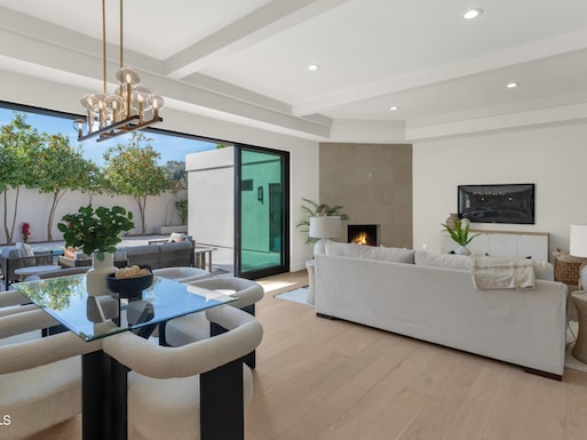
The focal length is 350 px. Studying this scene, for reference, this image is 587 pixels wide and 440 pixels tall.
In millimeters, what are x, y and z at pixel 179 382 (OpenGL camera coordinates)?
(-520, -740, -1592)

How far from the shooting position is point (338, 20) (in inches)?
120

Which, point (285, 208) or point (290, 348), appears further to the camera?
point (285, 208)

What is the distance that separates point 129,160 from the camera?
9936mm

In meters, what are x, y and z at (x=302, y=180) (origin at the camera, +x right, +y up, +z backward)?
(0.18, 0.75, -6.48)

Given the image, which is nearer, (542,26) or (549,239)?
(542,26)

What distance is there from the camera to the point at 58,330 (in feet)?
7.49

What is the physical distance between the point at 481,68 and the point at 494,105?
2189mm

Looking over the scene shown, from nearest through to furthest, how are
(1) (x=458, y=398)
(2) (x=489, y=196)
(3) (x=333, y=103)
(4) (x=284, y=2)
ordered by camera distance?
1. (1) (x=458, y=398)
2. (4) (x=284, y=2)
3. (3) (x=333, y=103)
4. (2) (x=489, y=196)

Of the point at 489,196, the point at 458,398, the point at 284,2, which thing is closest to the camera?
the point at 458,398

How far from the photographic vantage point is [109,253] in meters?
2.11

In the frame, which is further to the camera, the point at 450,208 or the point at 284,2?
the point at 450,208

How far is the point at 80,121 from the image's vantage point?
2.57 meters

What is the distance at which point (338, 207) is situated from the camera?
6.56m

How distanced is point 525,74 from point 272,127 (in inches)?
137

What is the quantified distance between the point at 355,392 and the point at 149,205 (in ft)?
36.5

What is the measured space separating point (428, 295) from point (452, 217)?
12.8 ft

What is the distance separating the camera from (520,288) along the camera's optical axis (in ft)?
8.07

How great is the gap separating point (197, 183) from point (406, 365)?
6794 millimetres

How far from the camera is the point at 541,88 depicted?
4671 millimetres

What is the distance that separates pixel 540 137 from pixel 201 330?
6.10m

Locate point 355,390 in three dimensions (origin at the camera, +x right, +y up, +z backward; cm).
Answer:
(42, -114, -231)

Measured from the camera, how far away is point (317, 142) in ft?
22.3
